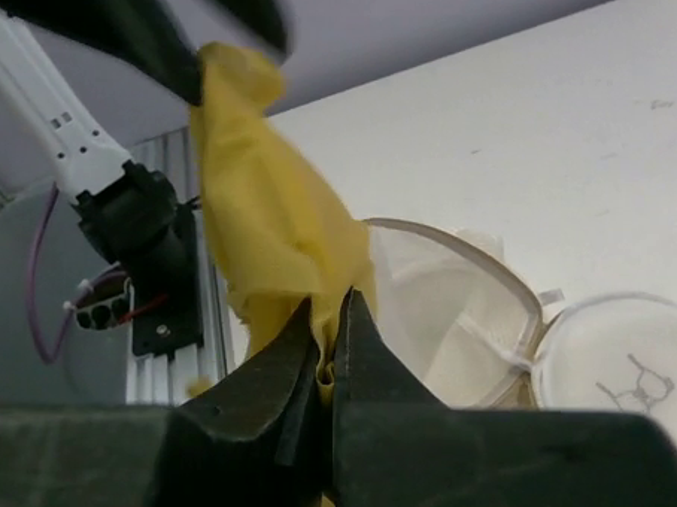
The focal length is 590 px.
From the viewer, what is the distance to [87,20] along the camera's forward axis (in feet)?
0.490

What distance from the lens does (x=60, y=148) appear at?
0.496 meters

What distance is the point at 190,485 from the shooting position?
37mm

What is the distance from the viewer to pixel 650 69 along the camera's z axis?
689 mm

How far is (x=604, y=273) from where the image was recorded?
516 mm

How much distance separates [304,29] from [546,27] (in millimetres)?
343

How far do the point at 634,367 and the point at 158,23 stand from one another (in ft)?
1.438

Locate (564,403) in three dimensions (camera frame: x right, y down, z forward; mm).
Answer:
(169, 112, 438)

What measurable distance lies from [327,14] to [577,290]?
1.653ft

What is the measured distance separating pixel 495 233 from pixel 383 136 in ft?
0.725

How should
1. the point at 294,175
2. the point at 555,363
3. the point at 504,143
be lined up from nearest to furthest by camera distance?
the point at 294,175, the point at 555,363, the point at 504,143

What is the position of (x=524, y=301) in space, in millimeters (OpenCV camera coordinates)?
(147, 38, 460)

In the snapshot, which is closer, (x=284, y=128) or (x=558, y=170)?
(x=558, y=170)

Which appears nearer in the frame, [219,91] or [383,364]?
[383,364]

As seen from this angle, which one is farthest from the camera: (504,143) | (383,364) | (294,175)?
(504,143)

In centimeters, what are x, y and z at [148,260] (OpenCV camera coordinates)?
(-18.6, 0.6, 58.2)

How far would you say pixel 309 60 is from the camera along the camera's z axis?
32.42 inches

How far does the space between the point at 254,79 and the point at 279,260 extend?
0.193 feet

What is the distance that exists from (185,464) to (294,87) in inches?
33.54

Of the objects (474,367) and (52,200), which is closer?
(474,367)

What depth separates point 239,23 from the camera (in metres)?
0.182

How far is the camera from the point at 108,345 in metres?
0.609

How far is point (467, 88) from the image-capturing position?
0.756 m
